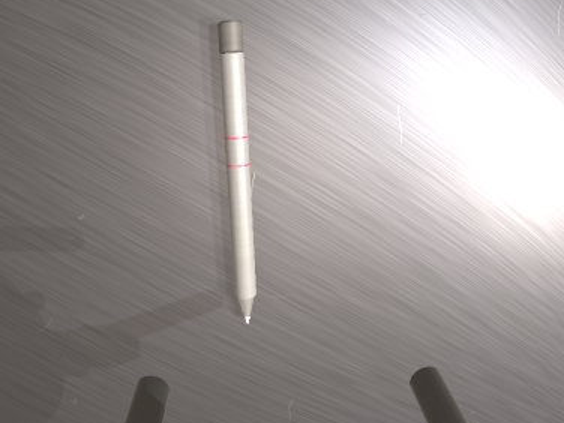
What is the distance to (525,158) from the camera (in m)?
0.210

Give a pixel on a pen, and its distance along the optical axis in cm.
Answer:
(237,161), 19.0 cm

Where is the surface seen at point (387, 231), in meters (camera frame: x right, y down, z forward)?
(0.050, 0.009, 0.215)

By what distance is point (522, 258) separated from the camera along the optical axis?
0.742ft

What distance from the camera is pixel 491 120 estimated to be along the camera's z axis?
0.666 ft

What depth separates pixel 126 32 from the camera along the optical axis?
180mm

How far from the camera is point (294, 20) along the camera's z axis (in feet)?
0.605

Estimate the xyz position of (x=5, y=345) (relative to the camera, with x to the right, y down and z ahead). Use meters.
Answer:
(-0.156, 0.073, 0.219)

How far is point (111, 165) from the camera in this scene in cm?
19.6

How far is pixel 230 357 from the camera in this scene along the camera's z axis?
0.753ft

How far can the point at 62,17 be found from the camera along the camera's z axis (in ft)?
0.573

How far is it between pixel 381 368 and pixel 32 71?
0.761 feet
